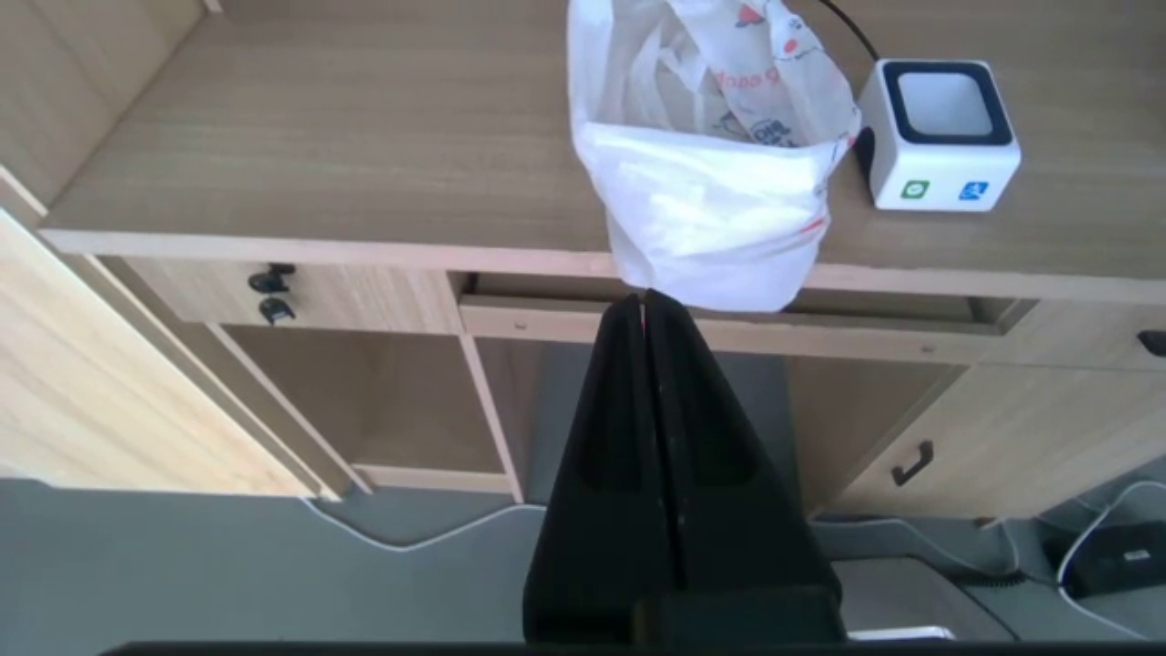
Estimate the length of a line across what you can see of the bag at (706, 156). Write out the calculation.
Actual size ~ 17.3 cm
Edges: (578, 156), (842, 156)
Size in pixels = 842 - 578 = 264 px
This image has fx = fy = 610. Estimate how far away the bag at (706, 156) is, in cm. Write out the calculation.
Distance from the camera = focal length * actual size / size in pixels = 610 * 17.3 / 264 = 40.0 cm
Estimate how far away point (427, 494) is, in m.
1.097
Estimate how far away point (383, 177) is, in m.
0.512
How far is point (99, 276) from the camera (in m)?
0.550
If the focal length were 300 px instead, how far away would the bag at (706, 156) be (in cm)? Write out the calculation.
Distance from the camera = focal length * actual size / size in pixels = 300 * 17.3 / 264 = 19.7 cm
